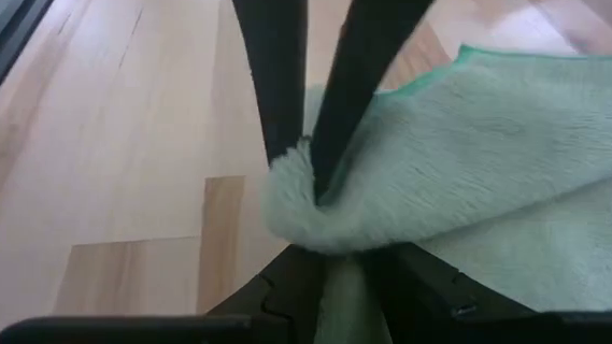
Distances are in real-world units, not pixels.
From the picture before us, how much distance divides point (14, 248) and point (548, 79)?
22.0cm

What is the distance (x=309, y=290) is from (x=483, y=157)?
8.4cm

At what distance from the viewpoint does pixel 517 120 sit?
0.13m

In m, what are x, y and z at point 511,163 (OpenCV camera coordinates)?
(0.073, -0.003, 0.122)

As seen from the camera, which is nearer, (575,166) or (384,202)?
(384,202)

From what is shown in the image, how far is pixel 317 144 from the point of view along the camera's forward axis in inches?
3.63

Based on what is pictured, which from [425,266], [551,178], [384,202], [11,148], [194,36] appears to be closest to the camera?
[425,266]

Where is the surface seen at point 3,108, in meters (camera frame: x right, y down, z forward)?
(-0.137, -0.029, 0.161)

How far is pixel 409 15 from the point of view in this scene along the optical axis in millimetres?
78

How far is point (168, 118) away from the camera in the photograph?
162 mm

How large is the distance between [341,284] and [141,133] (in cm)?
10.9

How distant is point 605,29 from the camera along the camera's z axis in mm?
237

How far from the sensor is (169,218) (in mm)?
131

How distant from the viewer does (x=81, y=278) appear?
115mm

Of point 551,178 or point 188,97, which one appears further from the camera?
point 188,97

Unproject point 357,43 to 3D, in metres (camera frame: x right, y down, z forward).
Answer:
(0.012, -0.029, 0.080)

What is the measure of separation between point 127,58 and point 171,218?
4.17 inches

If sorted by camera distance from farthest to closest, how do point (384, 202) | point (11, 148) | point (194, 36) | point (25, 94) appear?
1. point (194, 36)
2. point (25, 94)
3. point (11, 148)
4. point (384, 202)

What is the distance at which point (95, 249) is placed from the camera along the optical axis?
122mm

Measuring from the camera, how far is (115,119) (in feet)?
0.53

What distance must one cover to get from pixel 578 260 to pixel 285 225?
108 mm

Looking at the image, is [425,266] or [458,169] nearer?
[425,266]

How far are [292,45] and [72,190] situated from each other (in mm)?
108
